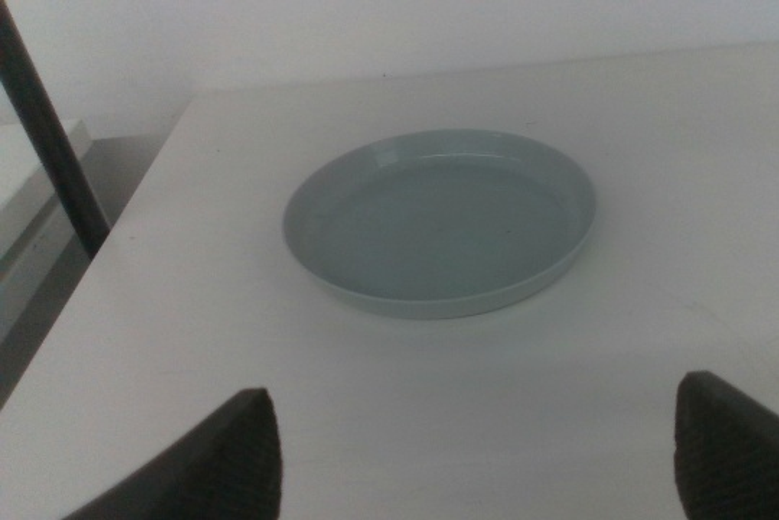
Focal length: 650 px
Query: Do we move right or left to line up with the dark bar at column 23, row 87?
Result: Left
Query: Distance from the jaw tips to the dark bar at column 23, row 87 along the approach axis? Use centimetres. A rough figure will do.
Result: 28 centimetres
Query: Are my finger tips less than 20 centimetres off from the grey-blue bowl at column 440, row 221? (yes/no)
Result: No
